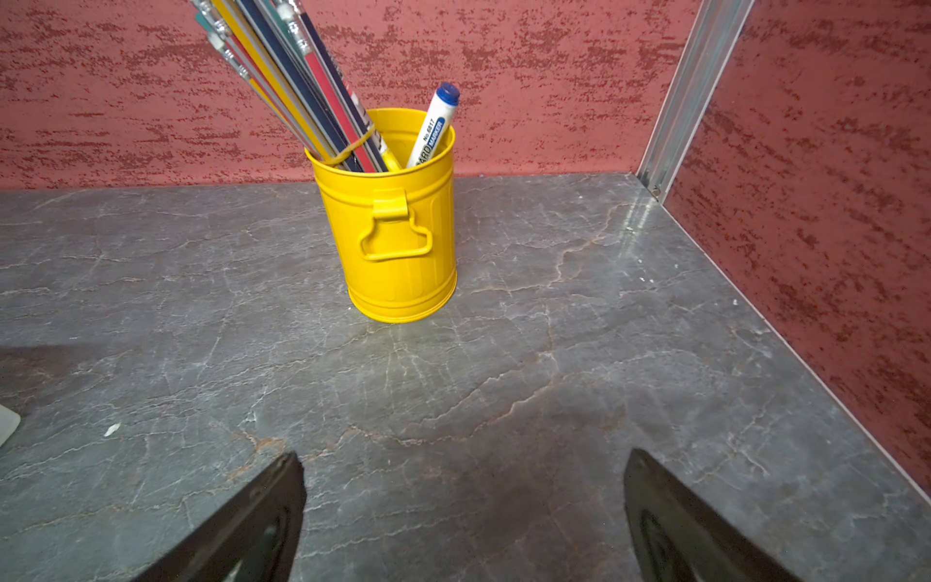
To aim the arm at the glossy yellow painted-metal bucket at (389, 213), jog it 4.1 centimeters left and 4.1 centimeters up.
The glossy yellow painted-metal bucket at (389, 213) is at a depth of 18.2 centimeters.
